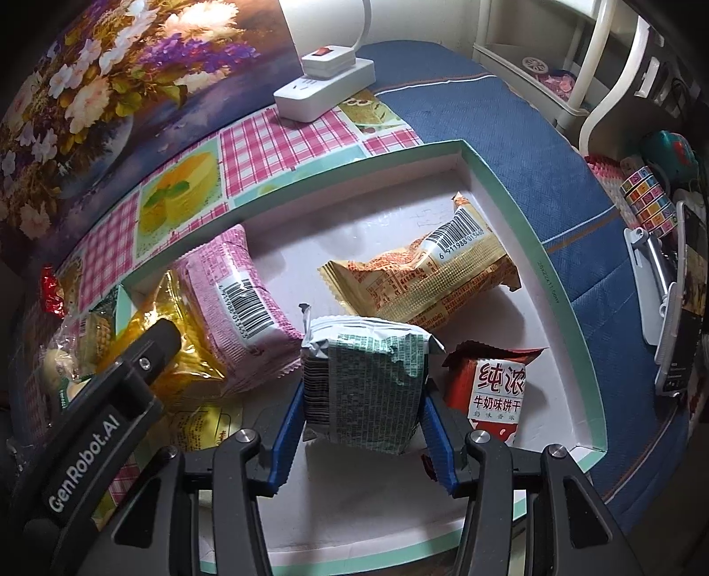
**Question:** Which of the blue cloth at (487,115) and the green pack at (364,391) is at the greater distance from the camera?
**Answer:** the blue cloth

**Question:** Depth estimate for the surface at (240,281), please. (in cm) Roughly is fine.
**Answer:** 14cm

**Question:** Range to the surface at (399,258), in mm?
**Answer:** 129mm

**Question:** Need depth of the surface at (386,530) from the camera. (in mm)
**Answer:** 127mm

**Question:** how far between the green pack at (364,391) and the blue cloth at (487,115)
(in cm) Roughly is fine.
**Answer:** 28cm

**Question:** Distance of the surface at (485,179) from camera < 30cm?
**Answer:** yes

